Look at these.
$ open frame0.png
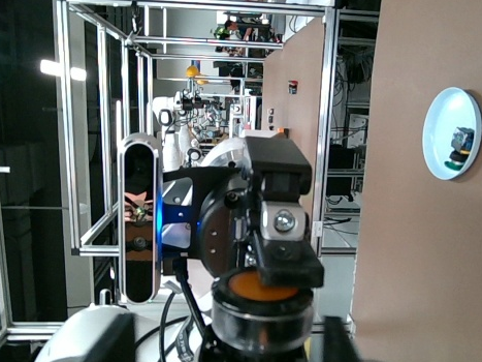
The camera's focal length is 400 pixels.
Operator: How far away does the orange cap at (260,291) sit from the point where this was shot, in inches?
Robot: 5.4
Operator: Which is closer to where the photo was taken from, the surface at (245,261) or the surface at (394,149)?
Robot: surface at (245,261)
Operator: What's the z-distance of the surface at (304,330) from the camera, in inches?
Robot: 5.2
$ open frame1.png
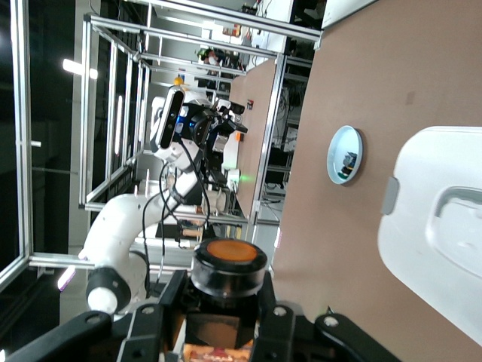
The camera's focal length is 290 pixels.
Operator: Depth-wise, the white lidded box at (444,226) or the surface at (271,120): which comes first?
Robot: white lidded box at (444,226)
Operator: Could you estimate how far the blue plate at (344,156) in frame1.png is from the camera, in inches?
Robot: 36.3
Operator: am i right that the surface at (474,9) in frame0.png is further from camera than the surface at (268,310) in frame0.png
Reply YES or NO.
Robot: YES
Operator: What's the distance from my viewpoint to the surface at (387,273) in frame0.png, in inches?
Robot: 43.4
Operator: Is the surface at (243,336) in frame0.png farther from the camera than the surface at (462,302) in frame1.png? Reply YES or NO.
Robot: NO
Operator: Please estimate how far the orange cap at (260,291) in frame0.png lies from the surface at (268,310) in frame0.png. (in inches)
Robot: 0.4
